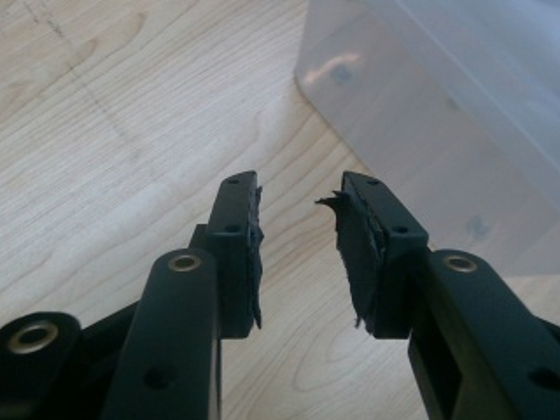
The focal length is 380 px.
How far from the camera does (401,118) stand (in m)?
0.172

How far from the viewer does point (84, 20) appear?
0.745 ft

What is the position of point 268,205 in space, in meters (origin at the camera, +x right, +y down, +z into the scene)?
(-0.006, -0.002, 0.209)

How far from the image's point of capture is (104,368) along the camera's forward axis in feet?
0.204

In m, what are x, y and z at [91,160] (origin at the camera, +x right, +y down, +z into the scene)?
(-0.104, -0.028, 0.207)

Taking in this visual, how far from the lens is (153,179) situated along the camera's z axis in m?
0.207

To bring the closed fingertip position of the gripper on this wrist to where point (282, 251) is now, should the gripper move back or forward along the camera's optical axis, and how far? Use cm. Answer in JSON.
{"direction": "forward", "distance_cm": 9.6}

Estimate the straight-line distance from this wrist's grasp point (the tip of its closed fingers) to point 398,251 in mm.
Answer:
38

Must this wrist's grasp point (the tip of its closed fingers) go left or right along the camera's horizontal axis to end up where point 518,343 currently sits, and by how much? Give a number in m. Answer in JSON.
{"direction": "right", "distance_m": 0.033}

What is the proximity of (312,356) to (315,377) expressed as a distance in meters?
0.010

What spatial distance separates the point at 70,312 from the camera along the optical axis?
185 millimetres

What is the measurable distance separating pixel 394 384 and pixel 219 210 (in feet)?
0.498

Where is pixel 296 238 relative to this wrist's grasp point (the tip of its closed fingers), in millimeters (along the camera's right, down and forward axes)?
(7, 20, 98)

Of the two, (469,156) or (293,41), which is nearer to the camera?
(469,156)

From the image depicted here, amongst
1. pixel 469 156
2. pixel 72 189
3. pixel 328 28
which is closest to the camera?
pixel 469 156

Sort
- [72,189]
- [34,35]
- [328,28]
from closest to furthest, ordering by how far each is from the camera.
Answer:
[328,28] → [72,189] → [34,35]

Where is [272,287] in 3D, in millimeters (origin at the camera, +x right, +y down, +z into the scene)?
(-4, 41, 198)

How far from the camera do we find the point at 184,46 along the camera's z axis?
22.9cm

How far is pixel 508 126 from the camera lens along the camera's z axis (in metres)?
0.121

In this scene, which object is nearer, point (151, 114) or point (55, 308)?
point (55, 308)

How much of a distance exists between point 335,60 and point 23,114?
17.4 cm

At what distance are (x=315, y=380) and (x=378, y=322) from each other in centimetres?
11.9

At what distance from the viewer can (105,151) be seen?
8.21 inches

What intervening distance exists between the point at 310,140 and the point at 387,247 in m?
0.149

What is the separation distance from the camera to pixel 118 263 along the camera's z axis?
194 millimetres

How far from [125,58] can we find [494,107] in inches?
7.82
